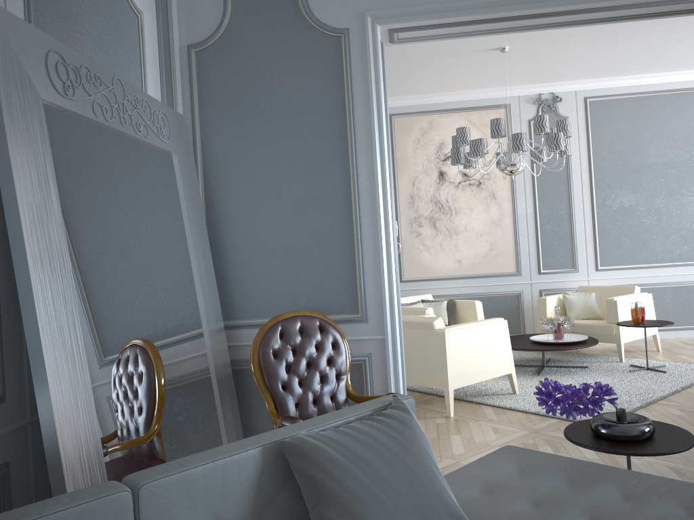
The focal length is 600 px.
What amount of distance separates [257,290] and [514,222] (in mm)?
4121

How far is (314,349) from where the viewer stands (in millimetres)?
2709

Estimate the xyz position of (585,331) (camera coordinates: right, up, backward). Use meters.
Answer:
(2.13, -0.73, -5.38)

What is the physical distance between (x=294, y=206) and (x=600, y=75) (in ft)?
14.9

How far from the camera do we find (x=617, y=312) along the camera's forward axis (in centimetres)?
518

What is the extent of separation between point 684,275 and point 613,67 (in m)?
2.26

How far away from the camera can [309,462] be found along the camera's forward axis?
4.16 ft

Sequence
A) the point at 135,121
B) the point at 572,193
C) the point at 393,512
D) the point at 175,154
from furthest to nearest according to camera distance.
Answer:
the point at 572,193 > the point at 175,154 > the point at 135,121 > the point at 393,512

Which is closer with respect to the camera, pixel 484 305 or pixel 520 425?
pixel 520 425

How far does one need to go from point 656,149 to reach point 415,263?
9.05 feet

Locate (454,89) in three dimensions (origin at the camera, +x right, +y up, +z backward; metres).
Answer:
(1.13, 1.68, -6.32)

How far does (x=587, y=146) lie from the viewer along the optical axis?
6336 millimetres

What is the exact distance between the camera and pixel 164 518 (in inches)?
44.4

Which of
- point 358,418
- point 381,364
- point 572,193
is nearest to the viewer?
point 358,418

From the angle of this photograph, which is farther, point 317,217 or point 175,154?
point 317,217

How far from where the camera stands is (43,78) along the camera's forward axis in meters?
1.75

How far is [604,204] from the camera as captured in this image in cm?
632

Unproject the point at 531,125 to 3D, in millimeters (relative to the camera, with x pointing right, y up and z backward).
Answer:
(1962, 1318, -6385)

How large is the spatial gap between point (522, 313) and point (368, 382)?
12.8 ft

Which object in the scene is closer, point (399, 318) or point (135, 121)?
point (135, 121)

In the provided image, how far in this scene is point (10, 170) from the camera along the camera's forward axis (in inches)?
59.9

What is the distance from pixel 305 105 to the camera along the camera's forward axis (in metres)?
2.97
